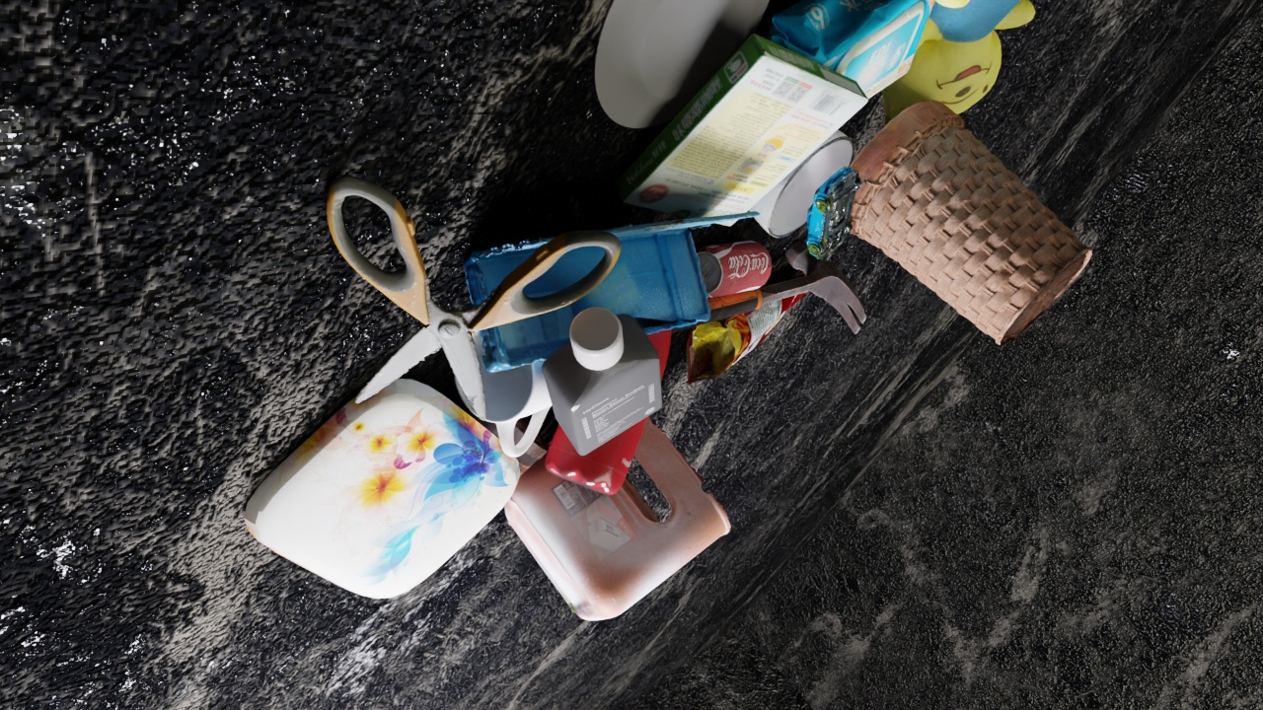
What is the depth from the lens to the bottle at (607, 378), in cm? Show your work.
Edge pixels: (579, 312), (645, 419)
Physical span parallel to the image plane ≈ 9.6 cm
Apparent span = √((645 − 579)² + (419 − 312)²) = 126 px
Focal length ≈ 910 px
Depth = focal length × physical span / apparent span = 910 × 9.6 / 126 = 69.3 cm
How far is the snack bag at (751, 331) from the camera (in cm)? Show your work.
Edge pixels: (687, 339), (803, 296)
Physical span parallel to the image plane ≈ 15.5 cm
Apparent span = √((803 − 687)² + (339 − 296)²) = 124 px
Depth = focal length × physical span / apparent span = 910 × 15.5 / 124 = 113.8 cm
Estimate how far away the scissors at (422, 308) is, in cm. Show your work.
Edge pixels: (336, 246), (620, 246)
Physical span parallel to the image plane ≈ 18.9 cm
Apparent span = 620 − 336 = 284 px
Depth = focal length × physical span / apparent span = 910 × 18.9 / 284 = 60.6 cm
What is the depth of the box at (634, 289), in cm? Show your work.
Edge pixels: (466, 280), (751, 216)
Physical span parallel to the image plane ≈ 22.9 cm
Apparent span = √((751 − 466)² + (280 − 216)²) = 292 px
Depth = focal length × physical span / apparent span = 910 × 22.9 / 292 = 71.4 cm
